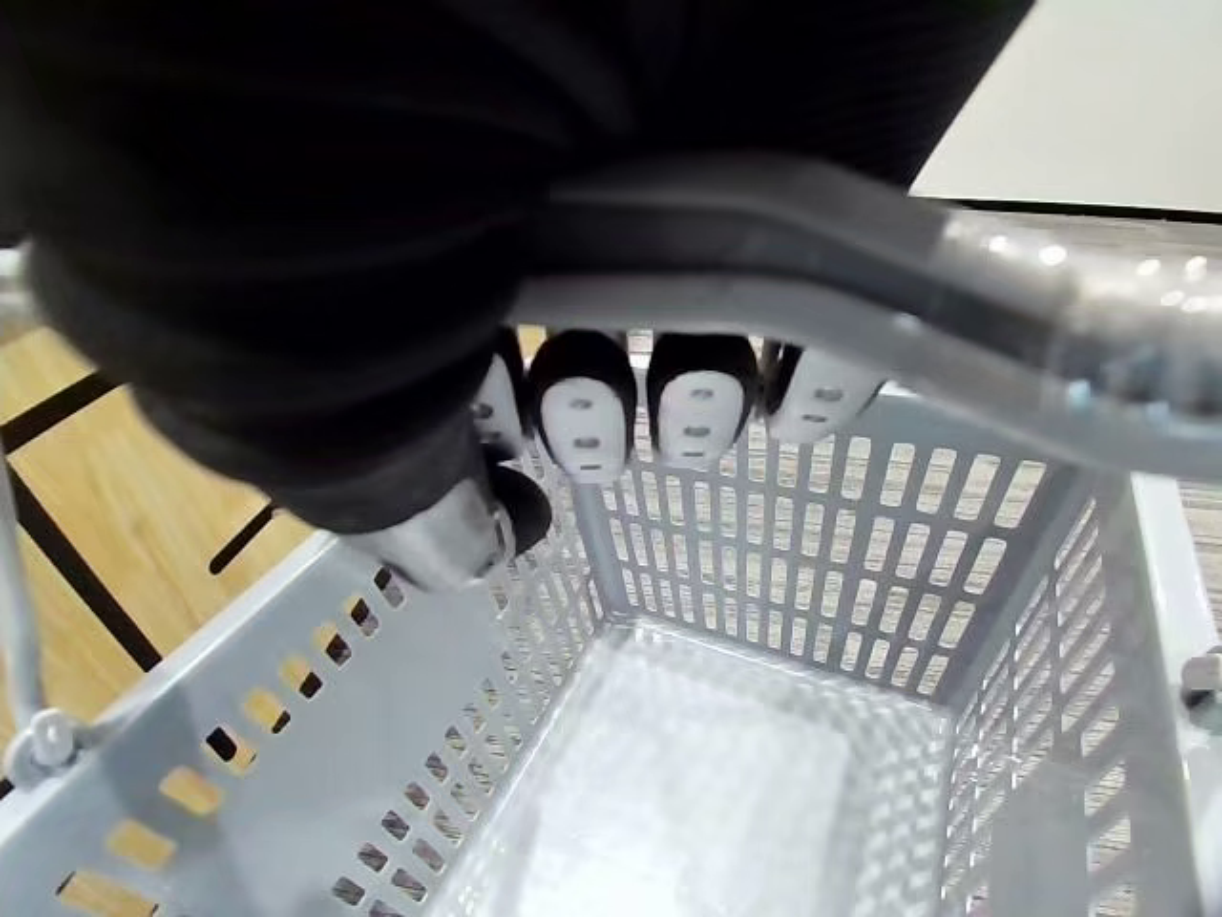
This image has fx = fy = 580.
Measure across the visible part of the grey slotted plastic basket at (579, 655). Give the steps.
Physical size ~ 27.4 cm
Opposite edges: (174, 655), (1190, 655)
Size in the image = 1190 - 174 = 1016 px
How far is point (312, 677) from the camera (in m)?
0.201
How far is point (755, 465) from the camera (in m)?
0.281
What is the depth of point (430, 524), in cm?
8.5
